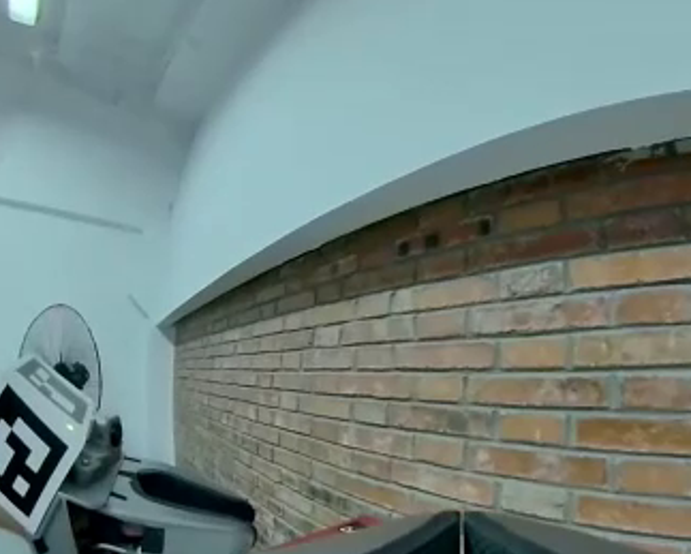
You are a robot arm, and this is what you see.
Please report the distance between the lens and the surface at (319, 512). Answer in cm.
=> About 71.8 centimetres.
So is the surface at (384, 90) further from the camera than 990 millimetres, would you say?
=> no
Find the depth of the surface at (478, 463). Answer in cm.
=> Around 42.4 centimetres.
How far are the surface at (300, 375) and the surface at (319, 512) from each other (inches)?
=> I'd say 14.3 inches.
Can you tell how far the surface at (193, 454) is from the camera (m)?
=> Its depth is about 1.702 metres.
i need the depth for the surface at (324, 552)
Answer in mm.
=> It's about 69 millimetres away.
